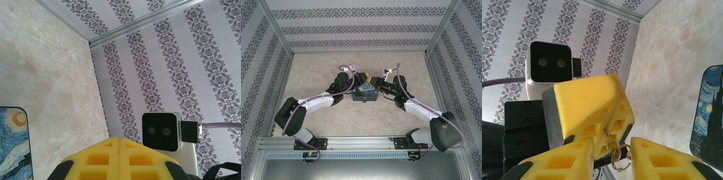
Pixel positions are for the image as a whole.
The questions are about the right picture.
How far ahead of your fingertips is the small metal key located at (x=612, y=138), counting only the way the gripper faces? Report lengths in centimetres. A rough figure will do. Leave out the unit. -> 1
